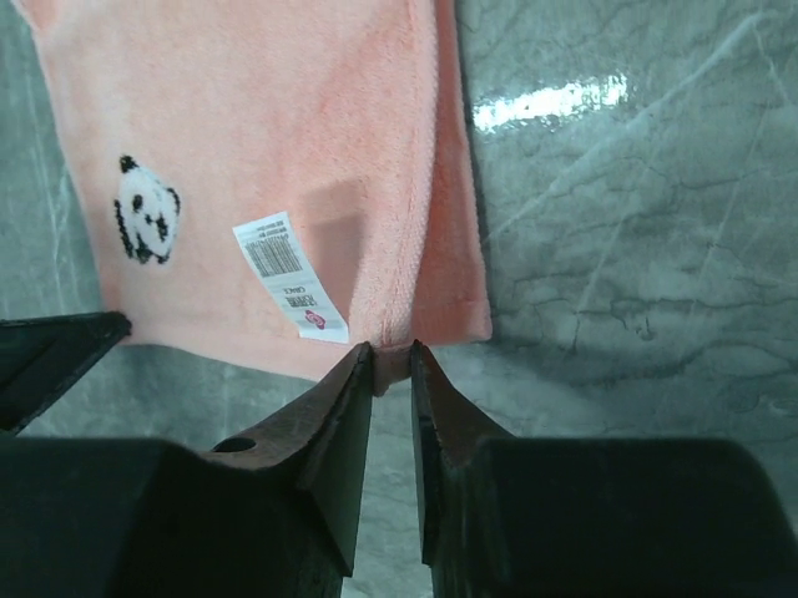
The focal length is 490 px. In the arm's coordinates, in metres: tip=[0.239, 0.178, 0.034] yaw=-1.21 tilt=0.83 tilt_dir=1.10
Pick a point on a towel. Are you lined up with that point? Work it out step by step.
Towel: at (212, 117)
Going straight down, the gripper lands at: (397, 354)
Error right in the image ≈ -0.102 m
Error up in the image ≈ 0.074 m
Image right, in the arm's axes = (cos(yaw), sin(yaw)) = (cos(-1.21), sin(-1.21)) = (0.353, -0.936)
Image up, in the arm's axes = (-sin(yaw), cos(yaw)) = (0.936, 0.353)
Move = error right × image right + error up × image up = -0.102 × (0.353, -0.936) + 0.074 × (0.936, 0.353) = (0.033, 0.122) m
New position = tip + move = (0.239, 0.178) + (0.033, 0.122) = (0.272, 0.300) m
Distance to move = √(0.033² + 0.122²) = 0.126 m
Lined up (within 0.02 m)? 0.126 ≥ 0.02, so no
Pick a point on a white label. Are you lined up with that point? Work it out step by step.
White label: at (276, 256)
Going straight down, the gripper lands at: (397, 354)
Error right in the image ≈ -0.066 m
Error up in the image ≈ 0.022 m
Image right, in the arm's axes = (cos(yaw), sin(yaw)) = (cos(-1.21), sin(-1.21)) = (0.353, -0.936)
Image up, in the arm's axes = (-sin(yaw), cos(yaw)) = (0.936, 0.353)
Move = error right × image right + error up × image up = -0.066 × (0.353, -0.936) + 0.022 × (0.936, 0.353) = (-0.003, 0.070) m
New position = tip + move = (0.239, 0.178) + (-0.003, 0.070) = (0.236, 0.248) m
Distance to move = √((-0.003)² + 0.070²) = 0.070 m
Lined up (within 0.02 m)? 0.070 ≥ 0.02, so no
